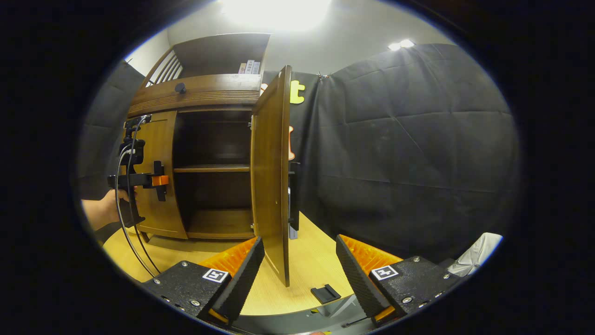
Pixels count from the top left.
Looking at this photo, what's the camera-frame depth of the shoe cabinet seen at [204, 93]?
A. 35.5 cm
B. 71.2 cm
A. 35.5 cm
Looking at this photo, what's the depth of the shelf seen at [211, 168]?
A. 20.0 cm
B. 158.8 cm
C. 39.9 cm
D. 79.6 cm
C. 39.9 cm
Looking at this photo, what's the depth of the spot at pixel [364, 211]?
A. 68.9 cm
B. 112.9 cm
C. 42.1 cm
A. 68.9 cm
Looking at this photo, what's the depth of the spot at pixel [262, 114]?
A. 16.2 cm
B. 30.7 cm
B. 30.7 cm
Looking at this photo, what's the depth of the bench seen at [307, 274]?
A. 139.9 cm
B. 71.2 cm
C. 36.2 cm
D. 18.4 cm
C. 36.2 cm
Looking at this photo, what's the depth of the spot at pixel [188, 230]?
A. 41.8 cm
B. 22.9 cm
A. 41.8 cm
